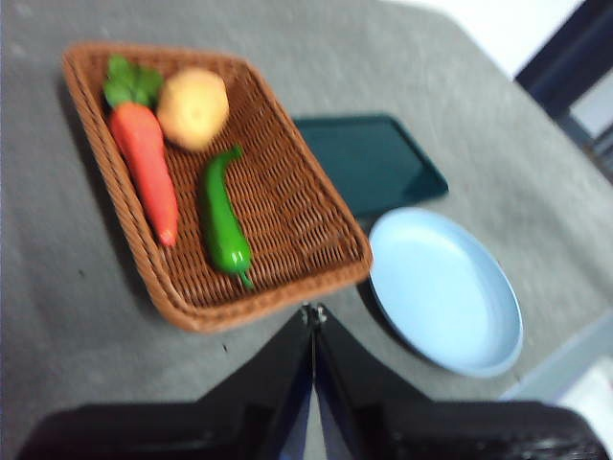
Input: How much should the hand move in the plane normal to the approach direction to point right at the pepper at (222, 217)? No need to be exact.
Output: 0.08 m left; 0.05 m down
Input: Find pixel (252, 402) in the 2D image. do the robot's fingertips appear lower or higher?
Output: higher
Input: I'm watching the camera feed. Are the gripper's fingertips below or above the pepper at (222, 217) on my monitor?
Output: below
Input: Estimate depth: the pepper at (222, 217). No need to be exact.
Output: 0.37 m
